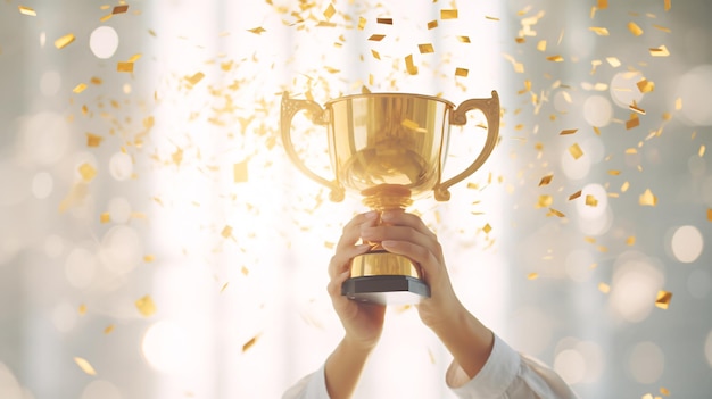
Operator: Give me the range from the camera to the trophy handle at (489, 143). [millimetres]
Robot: Maybe 1706 mm.
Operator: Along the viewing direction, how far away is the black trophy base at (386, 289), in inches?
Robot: The depth is 62.8 in.
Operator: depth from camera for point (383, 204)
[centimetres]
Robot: It's 170.2 cm away.
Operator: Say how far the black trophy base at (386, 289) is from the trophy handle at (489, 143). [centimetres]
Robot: It's about 26.2 cm.
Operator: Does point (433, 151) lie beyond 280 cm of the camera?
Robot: Nope.
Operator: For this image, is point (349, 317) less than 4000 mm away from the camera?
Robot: Yep.
